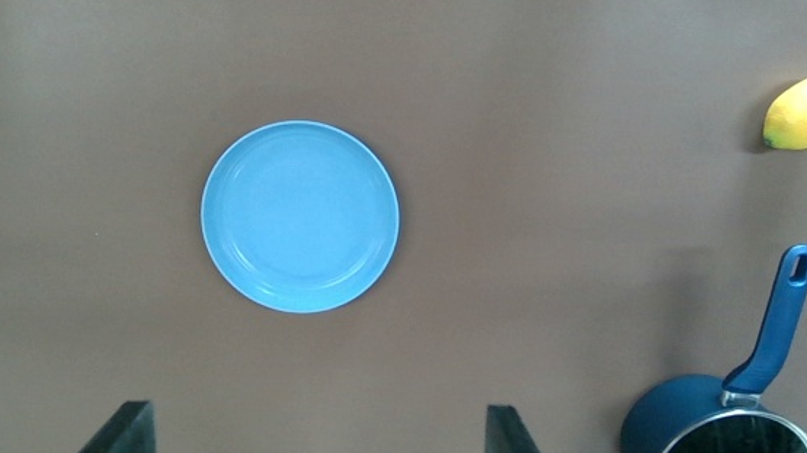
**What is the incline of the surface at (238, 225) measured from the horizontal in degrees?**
Around 8°.

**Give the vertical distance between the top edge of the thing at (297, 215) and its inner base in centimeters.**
Around 1.0 cm.

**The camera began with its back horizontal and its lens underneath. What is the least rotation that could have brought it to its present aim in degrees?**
Around 14°.

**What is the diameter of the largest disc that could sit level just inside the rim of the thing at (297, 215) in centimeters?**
Around 18.5 cm.

